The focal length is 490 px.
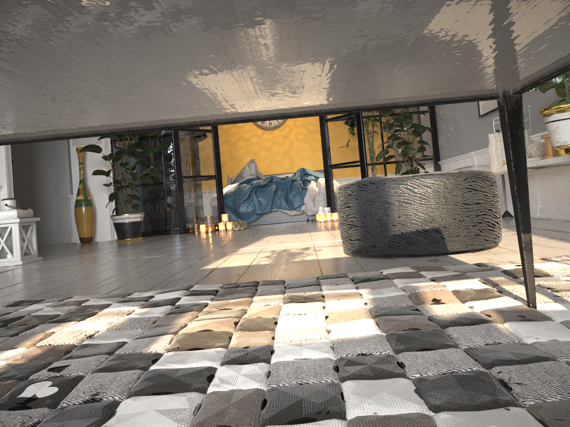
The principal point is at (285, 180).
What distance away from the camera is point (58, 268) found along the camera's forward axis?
291cm

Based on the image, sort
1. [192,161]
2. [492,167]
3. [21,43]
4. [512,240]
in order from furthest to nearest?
1. [192,161]
2. [492,167]
3. [512,240]
4. [21,43]

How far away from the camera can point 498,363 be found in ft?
2.29

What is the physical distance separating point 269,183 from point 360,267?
4.82 meters

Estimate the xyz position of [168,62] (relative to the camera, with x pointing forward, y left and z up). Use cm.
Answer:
(60, 14, 14)

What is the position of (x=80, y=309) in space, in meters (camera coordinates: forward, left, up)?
(1.39, 0.58, -0.37)

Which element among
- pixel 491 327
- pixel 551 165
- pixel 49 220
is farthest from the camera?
pixel 49 220

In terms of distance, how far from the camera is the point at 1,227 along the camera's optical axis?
349 cm

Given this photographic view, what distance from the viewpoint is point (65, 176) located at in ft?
20.7

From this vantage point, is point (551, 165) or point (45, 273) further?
point (551, 165)

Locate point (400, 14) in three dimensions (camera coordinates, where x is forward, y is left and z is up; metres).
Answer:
(0.50, -0.12, 0.17)

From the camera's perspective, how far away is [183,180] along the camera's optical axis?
5.65 metres

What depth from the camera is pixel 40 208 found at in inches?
248

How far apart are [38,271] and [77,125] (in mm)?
2249

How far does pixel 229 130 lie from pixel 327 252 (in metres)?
6.44

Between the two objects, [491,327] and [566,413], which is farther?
[491,327]

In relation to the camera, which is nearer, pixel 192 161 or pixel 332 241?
pixel 332 241

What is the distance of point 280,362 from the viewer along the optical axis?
2.59ft

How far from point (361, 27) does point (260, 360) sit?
55 cm

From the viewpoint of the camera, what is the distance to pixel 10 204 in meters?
3.55

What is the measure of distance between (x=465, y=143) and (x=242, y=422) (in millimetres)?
4845

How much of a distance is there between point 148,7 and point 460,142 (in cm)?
513

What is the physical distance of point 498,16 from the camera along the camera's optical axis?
0.54 metres
